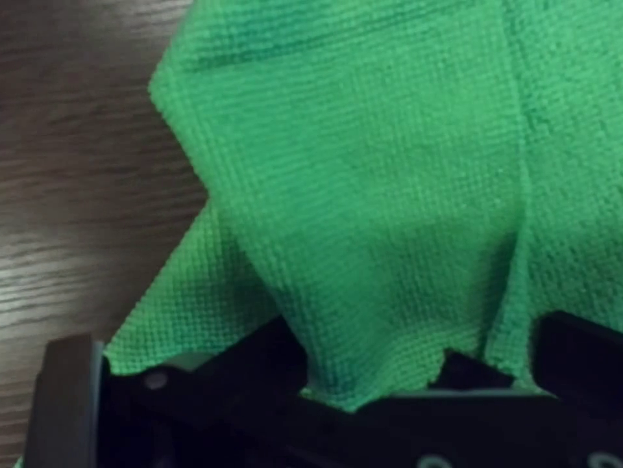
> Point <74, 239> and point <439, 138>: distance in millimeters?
108 mm
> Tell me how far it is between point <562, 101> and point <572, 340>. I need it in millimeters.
64 mm
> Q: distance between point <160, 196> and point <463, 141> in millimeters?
86 mm
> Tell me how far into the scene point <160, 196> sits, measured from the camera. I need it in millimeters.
137 mm
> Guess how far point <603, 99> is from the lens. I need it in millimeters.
126 mm
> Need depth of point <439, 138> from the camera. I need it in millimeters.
128 mm
